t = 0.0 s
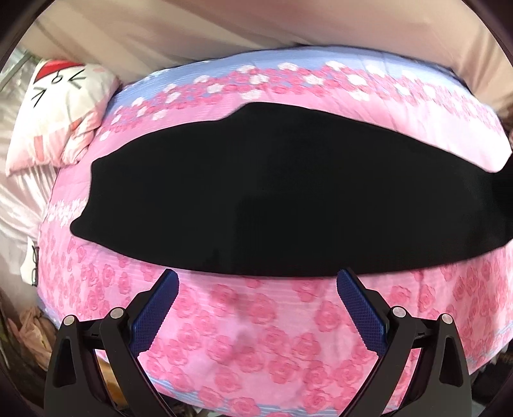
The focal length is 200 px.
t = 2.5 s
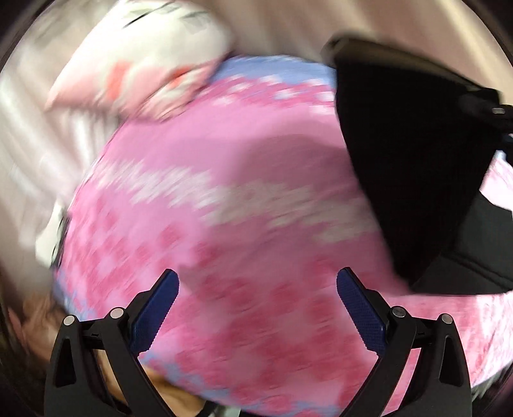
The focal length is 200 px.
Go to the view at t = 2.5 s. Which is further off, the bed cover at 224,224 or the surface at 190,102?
The surface at 190,102
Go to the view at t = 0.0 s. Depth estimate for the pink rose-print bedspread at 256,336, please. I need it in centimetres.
18.4 centimeters
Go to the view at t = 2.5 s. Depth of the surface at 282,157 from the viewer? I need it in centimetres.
28.4 centimeters
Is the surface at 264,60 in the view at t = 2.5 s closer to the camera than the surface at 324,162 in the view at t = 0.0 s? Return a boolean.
False
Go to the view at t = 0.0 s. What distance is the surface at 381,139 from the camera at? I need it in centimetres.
22.2 centimeters
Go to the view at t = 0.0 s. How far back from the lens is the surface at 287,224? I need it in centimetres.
21.4 centimeters
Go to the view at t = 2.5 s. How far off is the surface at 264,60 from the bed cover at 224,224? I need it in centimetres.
46.7 centimeters
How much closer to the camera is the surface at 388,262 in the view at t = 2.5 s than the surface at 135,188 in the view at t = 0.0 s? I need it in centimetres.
6.4 centimeters
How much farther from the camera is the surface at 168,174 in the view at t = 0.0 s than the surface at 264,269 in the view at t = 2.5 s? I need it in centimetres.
4.2 centimeters
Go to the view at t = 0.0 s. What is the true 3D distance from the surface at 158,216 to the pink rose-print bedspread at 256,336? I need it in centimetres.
19.6 centimeters
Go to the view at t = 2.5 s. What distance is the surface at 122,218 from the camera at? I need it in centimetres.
27.3 centimeters
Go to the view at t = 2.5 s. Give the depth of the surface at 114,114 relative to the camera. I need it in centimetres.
32.1 centimeters
